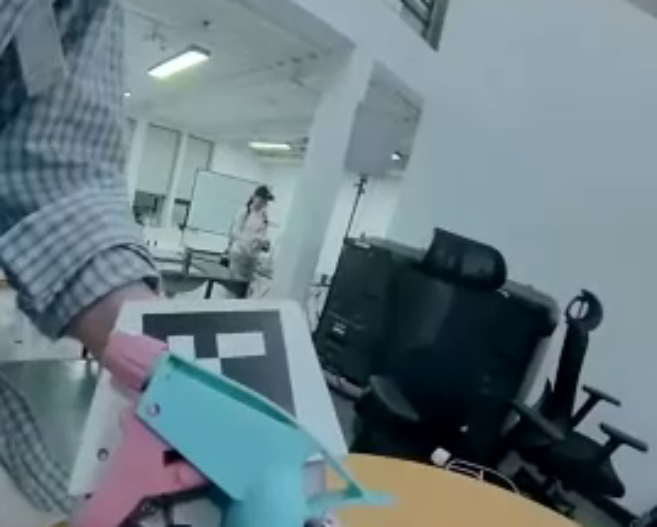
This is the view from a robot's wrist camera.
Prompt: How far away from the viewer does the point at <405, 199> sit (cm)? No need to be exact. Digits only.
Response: 282

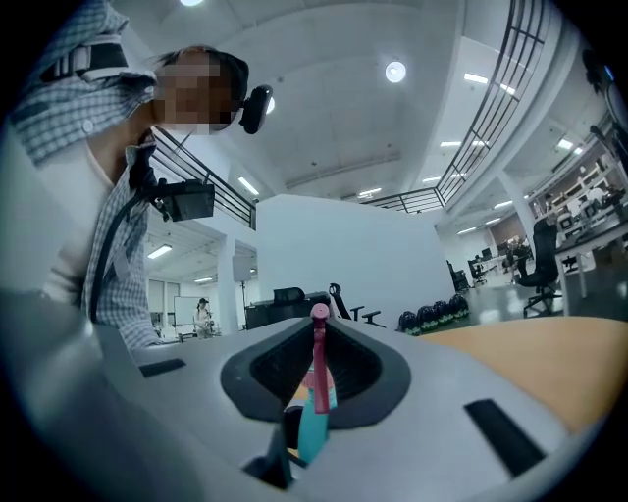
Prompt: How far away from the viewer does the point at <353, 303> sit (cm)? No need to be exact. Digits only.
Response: 244

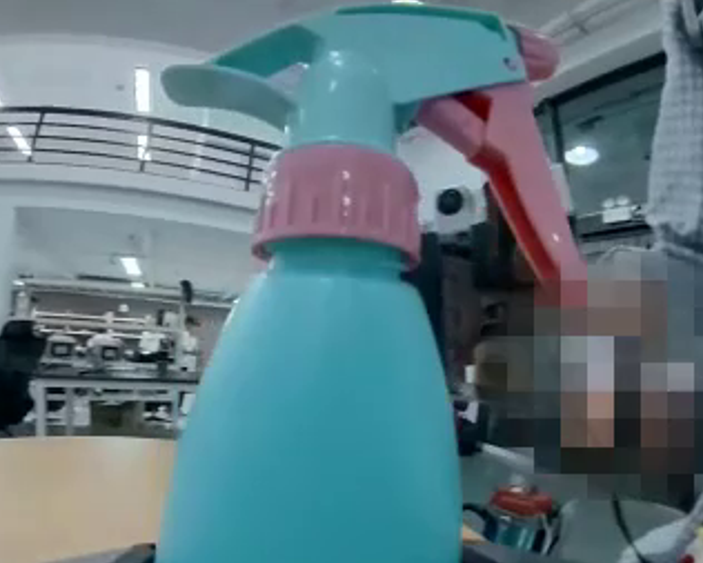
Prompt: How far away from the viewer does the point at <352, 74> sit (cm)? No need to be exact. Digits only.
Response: 8

